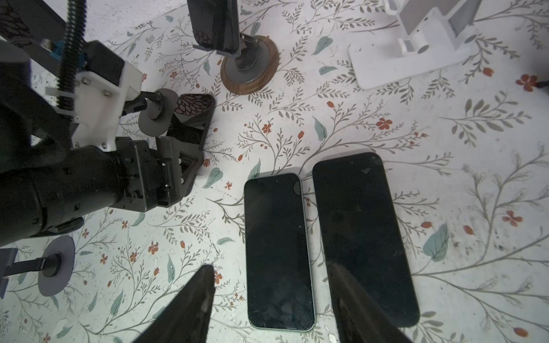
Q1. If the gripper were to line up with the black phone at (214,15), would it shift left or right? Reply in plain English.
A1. To line up with the black phone at (214,15), the gripper must shift left.

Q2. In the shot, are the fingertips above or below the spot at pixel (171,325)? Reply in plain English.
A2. The fingertips appear above the spot at pixel (171,325) in the shot.

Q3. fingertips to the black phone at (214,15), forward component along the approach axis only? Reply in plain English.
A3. Looking down the gripper's axis, the fingertips are behind the black phone at (214,15) by 19.6 centimeters.

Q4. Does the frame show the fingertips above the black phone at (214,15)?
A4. No.

